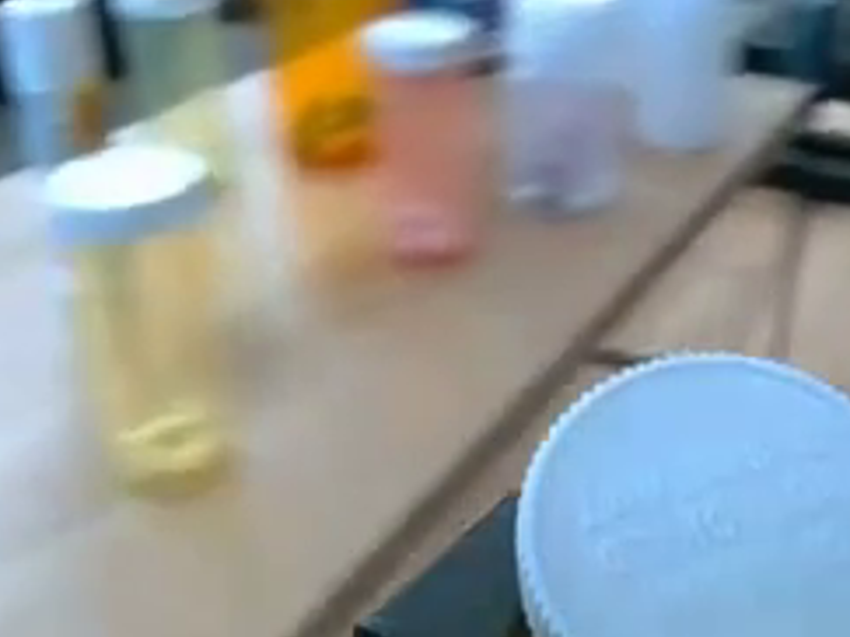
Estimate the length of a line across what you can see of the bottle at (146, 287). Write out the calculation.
Physical span ~ 6.8 cm
Endpoints: (119, 149), (187, 492)
Span in the image = sqrt((187 - 119)**2 + (492 - 149)**2) = 350 px
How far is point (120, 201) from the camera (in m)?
0.193
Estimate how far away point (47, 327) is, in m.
0.277
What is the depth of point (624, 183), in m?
0.362
